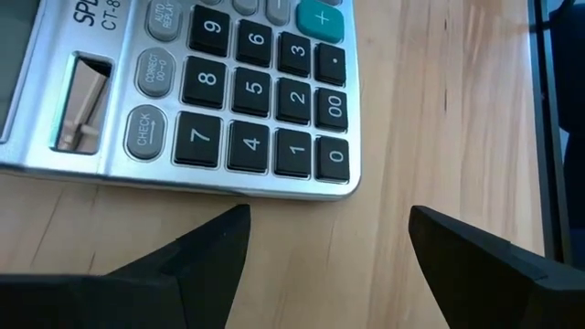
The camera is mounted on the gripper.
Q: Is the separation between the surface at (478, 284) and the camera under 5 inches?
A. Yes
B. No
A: A
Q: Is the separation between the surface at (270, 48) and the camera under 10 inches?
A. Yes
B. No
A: A
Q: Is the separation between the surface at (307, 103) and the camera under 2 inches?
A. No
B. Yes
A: A
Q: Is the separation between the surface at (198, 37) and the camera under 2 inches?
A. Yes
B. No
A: B
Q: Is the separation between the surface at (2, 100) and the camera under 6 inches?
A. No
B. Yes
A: B
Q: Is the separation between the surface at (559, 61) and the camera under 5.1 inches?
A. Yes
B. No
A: B
